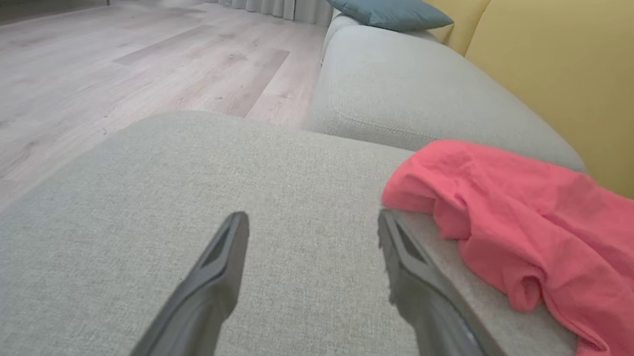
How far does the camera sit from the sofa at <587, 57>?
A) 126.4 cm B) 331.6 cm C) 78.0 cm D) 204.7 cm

C) 78.0 cm

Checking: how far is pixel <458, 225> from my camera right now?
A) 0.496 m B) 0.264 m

B) 0.264 m

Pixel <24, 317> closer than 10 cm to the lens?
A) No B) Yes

A) No

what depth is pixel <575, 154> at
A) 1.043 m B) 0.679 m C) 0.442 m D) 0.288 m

B) 0.679 m

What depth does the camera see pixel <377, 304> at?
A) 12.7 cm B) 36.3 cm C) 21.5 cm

C) 21.5 cm

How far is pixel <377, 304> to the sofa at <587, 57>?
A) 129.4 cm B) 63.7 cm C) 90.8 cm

C) 90.8 cm

